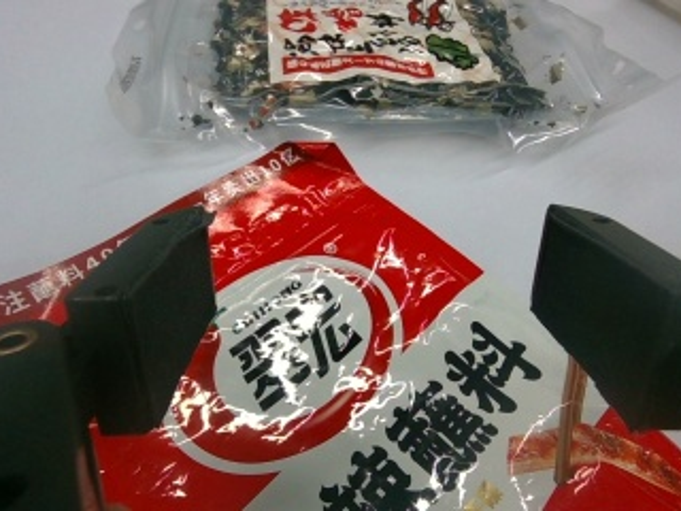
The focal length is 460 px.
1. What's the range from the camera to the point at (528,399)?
roughly 14.5 centimeters
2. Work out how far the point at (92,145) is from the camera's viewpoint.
roughly 20.4 centimeters
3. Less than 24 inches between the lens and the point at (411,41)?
yes
